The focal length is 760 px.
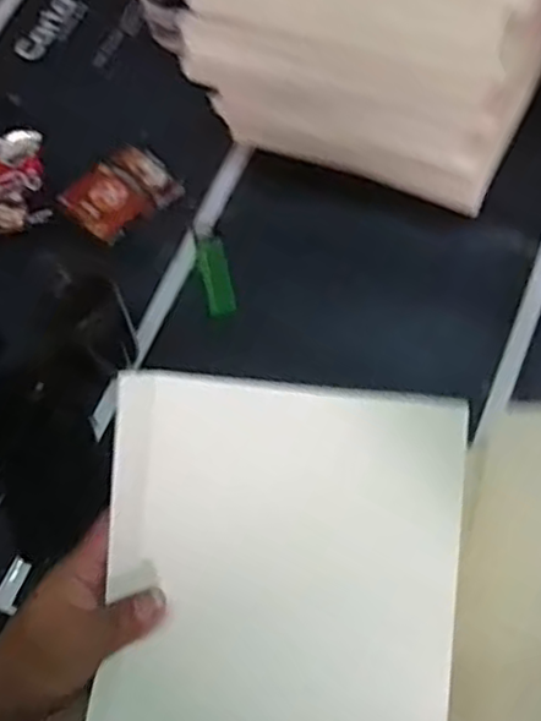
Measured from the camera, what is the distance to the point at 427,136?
54.8 centimetres

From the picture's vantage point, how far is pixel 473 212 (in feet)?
2.046

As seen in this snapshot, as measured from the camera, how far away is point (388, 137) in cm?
56.6

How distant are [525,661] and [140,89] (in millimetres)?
613

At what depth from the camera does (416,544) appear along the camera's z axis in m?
0.374

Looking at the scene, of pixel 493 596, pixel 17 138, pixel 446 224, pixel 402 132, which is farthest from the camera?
pixel 17 138

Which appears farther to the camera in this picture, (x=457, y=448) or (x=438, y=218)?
(x=438, y=218)

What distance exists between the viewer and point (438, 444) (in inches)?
15.10

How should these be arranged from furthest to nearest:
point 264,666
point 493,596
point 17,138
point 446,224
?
1. point 17,138
2. point 446,224
3. point 493,596
4. point 264,666

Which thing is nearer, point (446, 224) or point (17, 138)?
point (446, 224)

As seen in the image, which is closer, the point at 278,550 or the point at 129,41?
the point at 278,550

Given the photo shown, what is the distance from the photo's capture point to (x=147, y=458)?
39.6 centimetres

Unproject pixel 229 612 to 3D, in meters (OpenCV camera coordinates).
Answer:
(-0.021, 0.131, 0.384)

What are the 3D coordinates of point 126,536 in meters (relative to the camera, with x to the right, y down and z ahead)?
(-0.075, 0.093, 0.397)

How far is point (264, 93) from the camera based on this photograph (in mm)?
585

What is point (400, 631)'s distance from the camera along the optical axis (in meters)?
0.366

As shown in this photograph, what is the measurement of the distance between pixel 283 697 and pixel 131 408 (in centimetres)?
16.6

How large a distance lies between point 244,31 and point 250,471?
12.98 inches

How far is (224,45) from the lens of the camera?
569 mm

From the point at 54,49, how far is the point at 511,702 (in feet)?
2.303

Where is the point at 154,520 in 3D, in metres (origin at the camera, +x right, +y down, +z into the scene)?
(-0.060, 0.084, 0.395)

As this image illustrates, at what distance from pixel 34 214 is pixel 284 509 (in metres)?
0.417

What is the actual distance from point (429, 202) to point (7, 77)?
1.382ft
